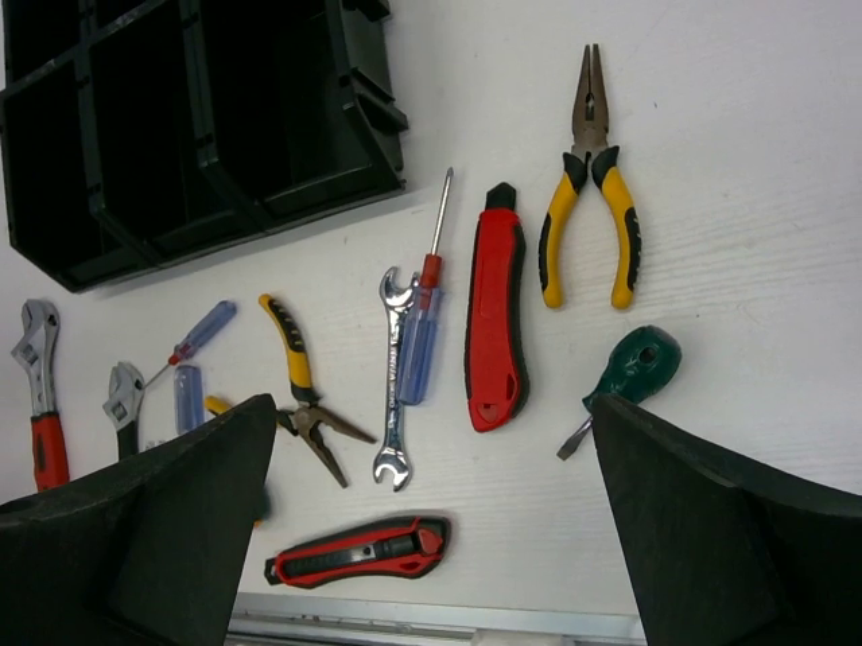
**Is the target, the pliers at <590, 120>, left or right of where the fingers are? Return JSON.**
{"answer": "right"}

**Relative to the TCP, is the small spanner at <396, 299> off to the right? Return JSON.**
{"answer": false}

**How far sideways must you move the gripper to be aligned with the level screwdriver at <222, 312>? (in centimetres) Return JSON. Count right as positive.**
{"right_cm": -17.5}

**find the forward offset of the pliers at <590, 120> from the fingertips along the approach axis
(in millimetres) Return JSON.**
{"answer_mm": 225}

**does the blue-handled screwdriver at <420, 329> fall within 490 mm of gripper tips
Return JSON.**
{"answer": true}

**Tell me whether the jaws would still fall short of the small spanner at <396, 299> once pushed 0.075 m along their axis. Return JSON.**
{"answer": true}

